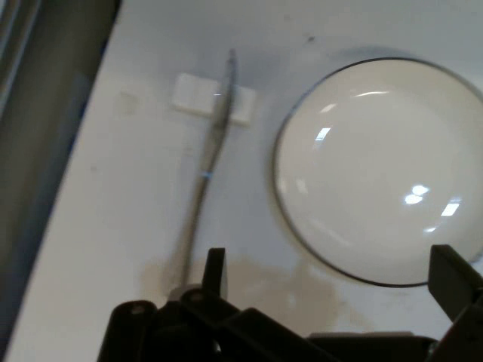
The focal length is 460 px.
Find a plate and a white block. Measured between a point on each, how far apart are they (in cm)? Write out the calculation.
Plate: at (377, 166), depth: about 39.2 cm
White block: at (198, 96), depth: about 41.0 cm
Difference across the image: about 16.7 cm
Depth difference = 41.0 - 39.2 = 1.8 cm
Distance = sqrt(difference across the image^2 + depth difference^2) = sqrt(16.7^2 + 1.8^2) = 16.8 cm
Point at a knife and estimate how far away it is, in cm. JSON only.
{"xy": [207, 161], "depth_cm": 41.7}
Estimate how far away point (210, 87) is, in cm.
40.9
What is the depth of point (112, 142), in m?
0.431
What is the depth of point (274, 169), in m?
0.407
